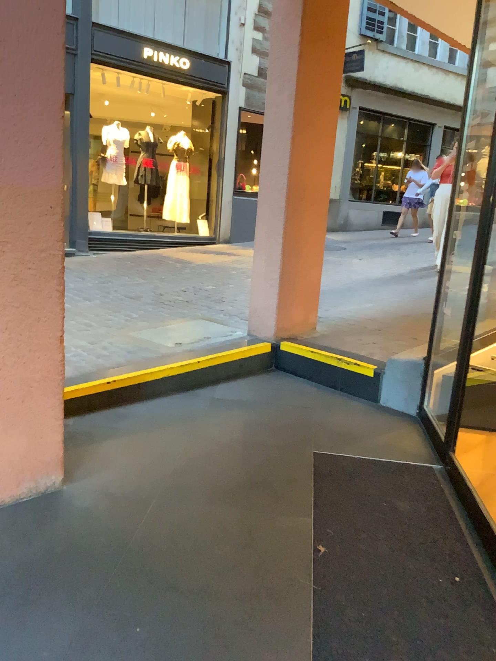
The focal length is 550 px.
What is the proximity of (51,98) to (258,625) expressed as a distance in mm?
1717

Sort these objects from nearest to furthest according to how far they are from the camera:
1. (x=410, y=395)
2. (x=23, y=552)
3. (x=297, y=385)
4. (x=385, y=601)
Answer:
(x=385, y=601) → (x=23, y=552) → (x=410, y=395) → (x=297, y=385)

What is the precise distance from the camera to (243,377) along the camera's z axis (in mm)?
3650

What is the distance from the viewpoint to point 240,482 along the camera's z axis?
7.45 ft

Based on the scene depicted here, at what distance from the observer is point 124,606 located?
5.01 feet

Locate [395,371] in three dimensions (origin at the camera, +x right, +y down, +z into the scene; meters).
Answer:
(0.87, 0.29, 3.25)

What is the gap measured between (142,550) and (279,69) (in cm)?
305

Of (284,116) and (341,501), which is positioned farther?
(284,116)

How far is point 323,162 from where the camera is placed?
380 centimetres

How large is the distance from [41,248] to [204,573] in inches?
46.6

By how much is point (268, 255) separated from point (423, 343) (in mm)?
1239

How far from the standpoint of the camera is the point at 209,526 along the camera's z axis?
1944mm

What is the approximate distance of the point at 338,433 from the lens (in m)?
2.85

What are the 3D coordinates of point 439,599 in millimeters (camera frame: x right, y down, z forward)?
(575, 826, 1656)

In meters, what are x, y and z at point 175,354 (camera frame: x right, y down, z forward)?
(-0.47, 0.20, 3.61)

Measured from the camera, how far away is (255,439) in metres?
2.72

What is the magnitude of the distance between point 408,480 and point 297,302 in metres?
1.86

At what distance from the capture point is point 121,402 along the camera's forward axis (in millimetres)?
3023

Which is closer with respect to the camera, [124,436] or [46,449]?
[46,449]

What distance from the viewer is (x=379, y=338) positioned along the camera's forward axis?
3.95 m

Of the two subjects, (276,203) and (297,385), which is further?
(276,203)

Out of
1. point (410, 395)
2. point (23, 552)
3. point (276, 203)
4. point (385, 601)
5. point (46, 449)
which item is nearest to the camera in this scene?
point (385, 601)

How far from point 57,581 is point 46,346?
77 cm
